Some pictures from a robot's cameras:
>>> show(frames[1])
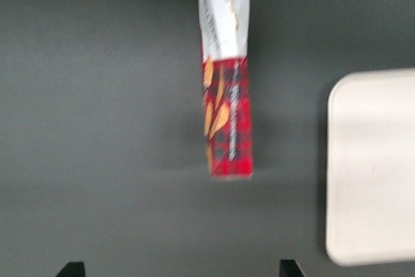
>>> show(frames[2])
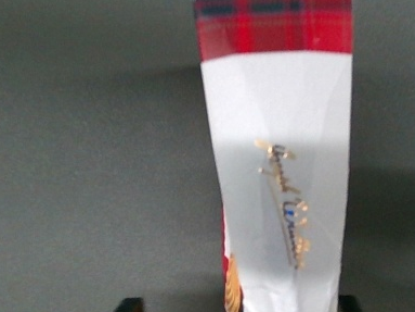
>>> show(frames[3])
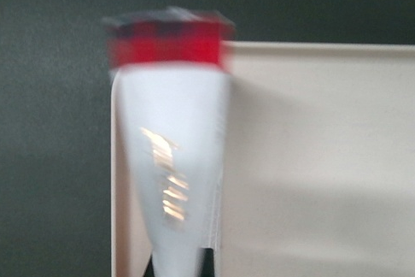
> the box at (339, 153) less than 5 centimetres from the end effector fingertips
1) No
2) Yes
1)
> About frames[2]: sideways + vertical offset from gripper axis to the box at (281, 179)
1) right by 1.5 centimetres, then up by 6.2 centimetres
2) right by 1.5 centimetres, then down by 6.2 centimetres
1)
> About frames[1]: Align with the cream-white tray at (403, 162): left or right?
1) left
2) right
2)
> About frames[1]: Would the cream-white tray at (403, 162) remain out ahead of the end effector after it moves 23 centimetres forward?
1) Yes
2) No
1)
